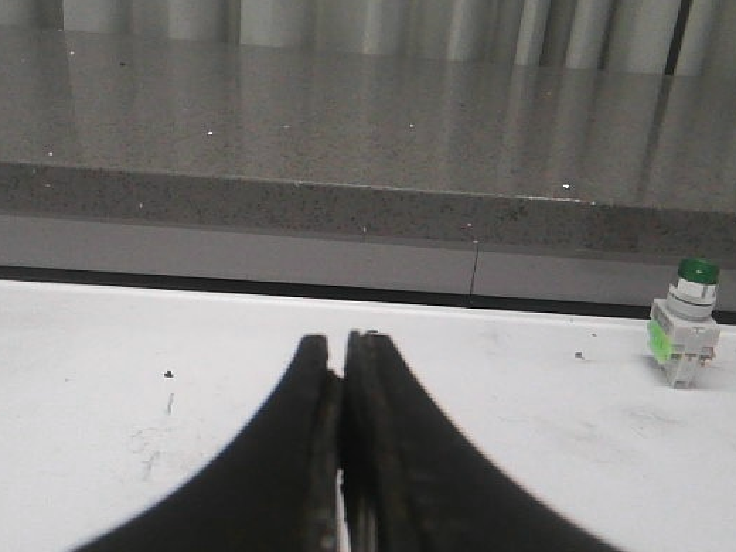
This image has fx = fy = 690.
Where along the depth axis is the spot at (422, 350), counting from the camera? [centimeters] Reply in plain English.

49.1 centimeters or so.

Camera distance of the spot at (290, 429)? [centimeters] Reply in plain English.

Around 8.9 centimeters.

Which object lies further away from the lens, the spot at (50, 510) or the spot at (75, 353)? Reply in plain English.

The spot at (75, 353) is more distant.

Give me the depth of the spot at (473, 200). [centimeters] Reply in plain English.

About 50.7 centimeters from the camera.

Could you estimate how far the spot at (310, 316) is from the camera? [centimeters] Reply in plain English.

About 52.1 centimeters.

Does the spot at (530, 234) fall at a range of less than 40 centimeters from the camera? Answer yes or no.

no

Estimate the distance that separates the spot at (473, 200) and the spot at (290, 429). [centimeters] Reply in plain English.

It's about 43.4 centimeters.

